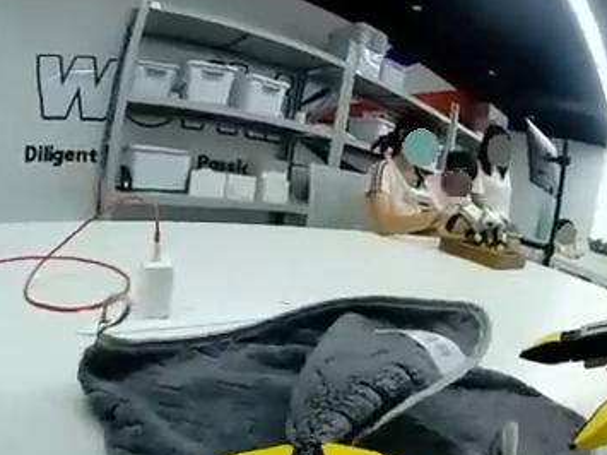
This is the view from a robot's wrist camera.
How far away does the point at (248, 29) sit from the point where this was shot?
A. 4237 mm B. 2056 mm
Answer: B. 2056 mm
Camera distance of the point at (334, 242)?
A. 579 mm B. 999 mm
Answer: B. 999 mm
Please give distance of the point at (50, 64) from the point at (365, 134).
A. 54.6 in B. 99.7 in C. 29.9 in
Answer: B. 99.7 in
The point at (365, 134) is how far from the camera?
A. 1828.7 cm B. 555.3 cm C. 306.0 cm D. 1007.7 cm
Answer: C. 306.0 cm
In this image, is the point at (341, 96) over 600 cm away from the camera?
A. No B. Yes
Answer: A. No
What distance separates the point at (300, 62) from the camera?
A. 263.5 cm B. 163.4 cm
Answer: A. 263.5 cm
